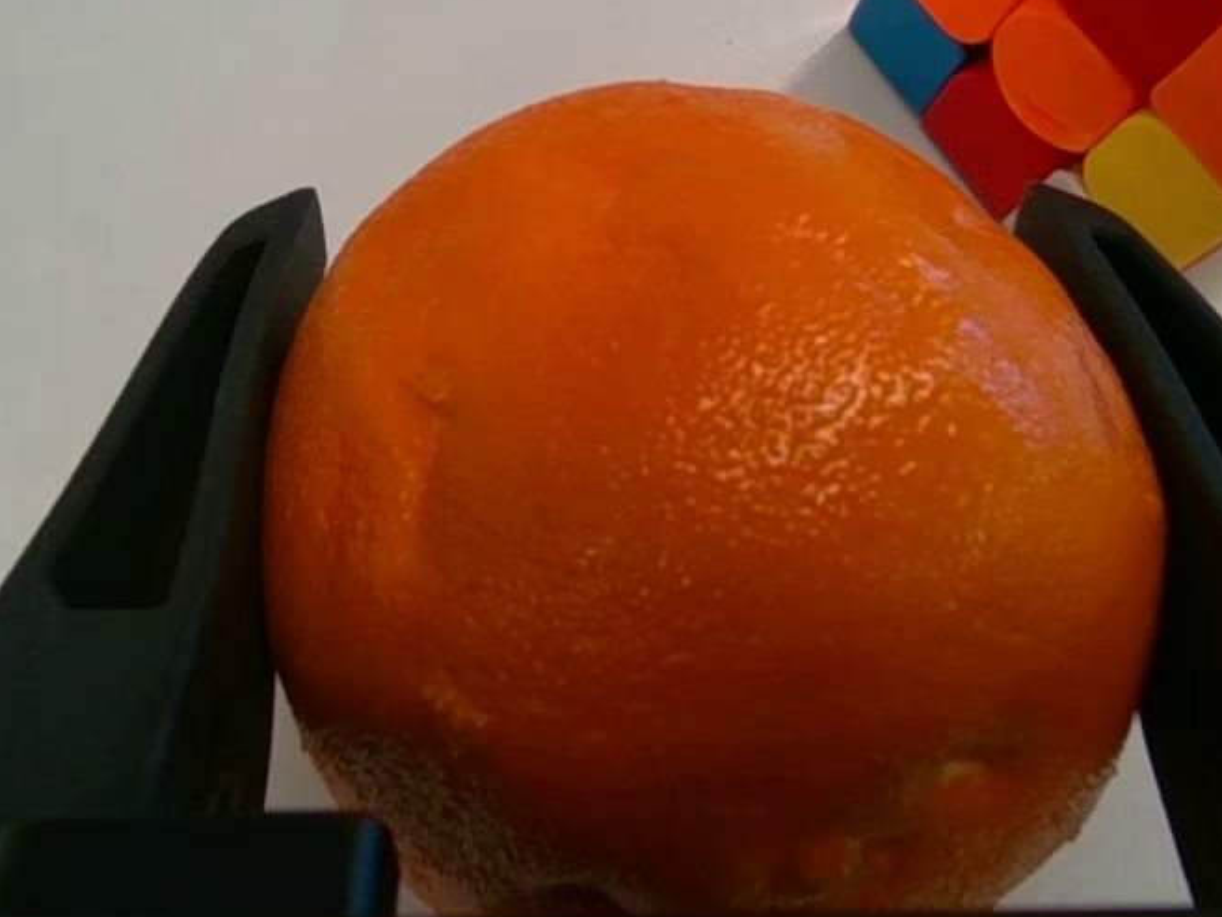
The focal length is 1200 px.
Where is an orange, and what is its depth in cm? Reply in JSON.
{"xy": [713, 516], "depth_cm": 7.0}
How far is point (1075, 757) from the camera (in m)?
0.077
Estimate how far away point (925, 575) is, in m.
0.070
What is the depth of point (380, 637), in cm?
7.7
